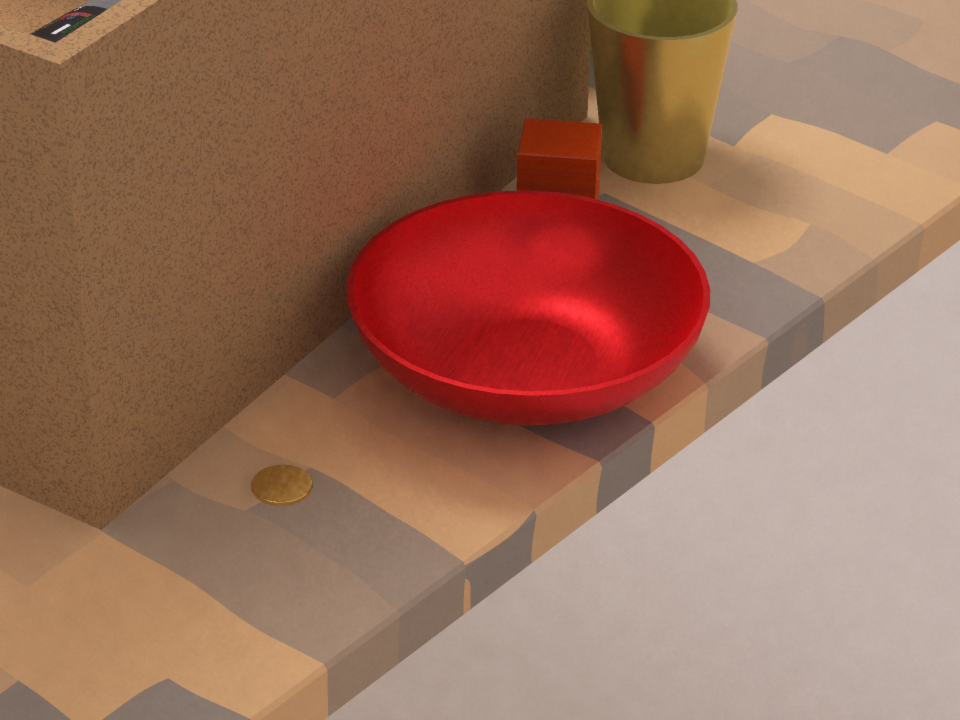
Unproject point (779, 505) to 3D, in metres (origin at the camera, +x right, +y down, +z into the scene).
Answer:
(0.274, 0.133, 2.480)

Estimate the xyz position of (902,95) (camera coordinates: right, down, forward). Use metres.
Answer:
(0.221, -0.138, 1.422)

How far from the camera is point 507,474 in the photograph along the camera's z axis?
1.157 metres

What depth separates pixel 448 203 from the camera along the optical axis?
4.102ft

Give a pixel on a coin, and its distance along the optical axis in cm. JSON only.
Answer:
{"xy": [281, 485], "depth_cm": 114.6}

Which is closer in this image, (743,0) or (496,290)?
(496,290)

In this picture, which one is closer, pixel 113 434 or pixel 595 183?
pixel 113 434

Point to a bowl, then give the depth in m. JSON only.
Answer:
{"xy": [528, 305], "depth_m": 1.252}

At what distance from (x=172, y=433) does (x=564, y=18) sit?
327 mm

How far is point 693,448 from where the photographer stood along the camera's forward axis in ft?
8.361

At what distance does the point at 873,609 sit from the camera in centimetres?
236.5

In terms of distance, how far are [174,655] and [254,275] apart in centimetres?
18.4

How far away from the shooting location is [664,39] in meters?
1.289

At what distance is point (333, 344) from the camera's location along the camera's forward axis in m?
1.233

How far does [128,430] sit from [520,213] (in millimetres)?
239

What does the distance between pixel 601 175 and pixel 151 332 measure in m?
0.324

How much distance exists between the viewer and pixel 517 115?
1.331 meters

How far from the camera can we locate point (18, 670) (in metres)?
1.053

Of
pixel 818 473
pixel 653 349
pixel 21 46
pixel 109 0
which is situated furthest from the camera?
pixel 818 473
